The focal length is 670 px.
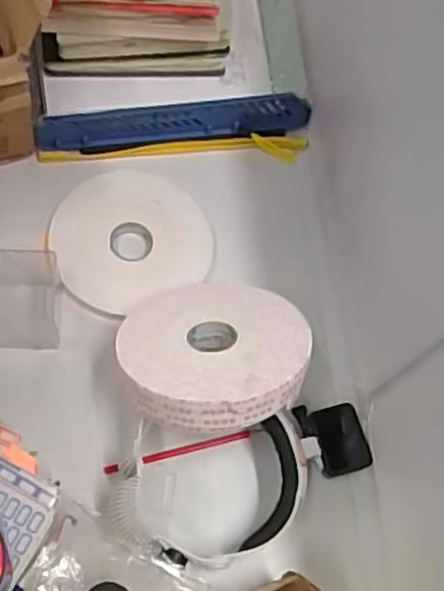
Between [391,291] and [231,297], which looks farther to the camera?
[391,291]

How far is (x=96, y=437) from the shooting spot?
678mm

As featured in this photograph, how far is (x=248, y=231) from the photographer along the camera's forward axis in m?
0.864

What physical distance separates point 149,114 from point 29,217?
184 mm

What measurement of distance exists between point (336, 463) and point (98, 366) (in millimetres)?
267

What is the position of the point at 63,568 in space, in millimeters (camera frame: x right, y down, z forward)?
(-151, 262, 596)

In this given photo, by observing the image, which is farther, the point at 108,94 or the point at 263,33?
the point at 263,33

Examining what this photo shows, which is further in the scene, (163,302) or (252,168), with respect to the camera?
(252,168)

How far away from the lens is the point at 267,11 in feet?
2.884

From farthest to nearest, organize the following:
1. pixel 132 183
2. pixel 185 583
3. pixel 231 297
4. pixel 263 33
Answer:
pixel 263 33, pixel 132 183, pixel 231 297, pixel 185 583

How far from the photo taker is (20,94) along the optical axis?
2.348ft

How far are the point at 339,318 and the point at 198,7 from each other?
0.363m

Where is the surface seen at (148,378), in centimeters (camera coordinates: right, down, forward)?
(-6.7, 7.7, 60.0)

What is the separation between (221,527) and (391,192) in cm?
42.9

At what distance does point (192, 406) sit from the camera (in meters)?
0.580

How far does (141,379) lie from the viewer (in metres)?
0.600

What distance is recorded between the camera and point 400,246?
2.701ft

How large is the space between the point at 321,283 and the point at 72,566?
1.463ft

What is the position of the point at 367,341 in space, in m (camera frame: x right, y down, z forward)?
(0.163, 0.058, 0.794)

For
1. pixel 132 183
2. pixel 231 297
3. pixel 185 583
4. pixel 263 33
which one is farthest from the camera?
pixel 263 33

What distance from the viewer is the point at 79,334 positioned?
72.1 centimetres

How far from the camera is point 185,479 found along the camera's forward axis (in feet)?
2.230

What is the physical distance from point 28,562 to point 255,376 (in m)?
0.285
